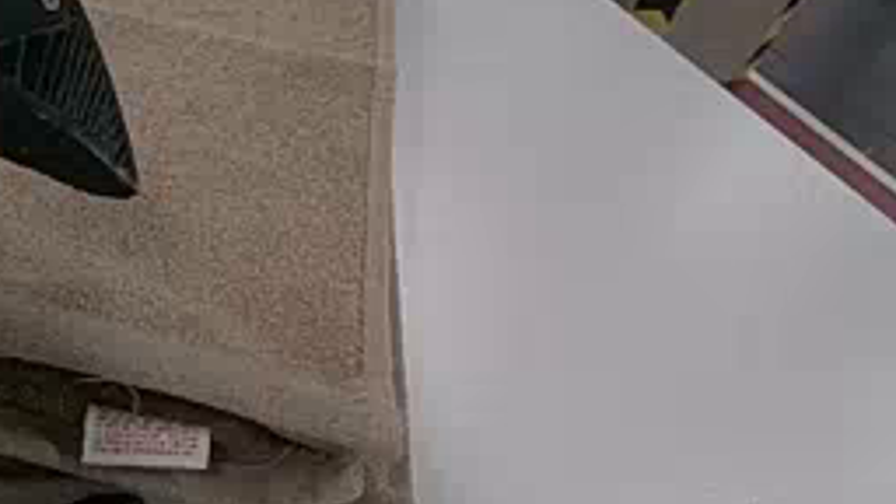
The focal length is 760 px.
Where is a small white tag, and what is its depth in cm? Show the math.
Position in the image: (145, 439)
Edge pixels: (86, 433), (207, 453)
Size in the image = √((207 - 86)² + (453 - 433)²) = 123 px
Actual size ≈ 2.9 cm
Distance from the camera = focal length · actual size / size in the image = 760 · 2.9 / 123 = 17.9 cm
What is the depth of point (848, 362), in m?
0.333
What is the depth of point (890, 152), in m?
2.848
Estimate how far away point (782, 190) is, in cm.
42.2
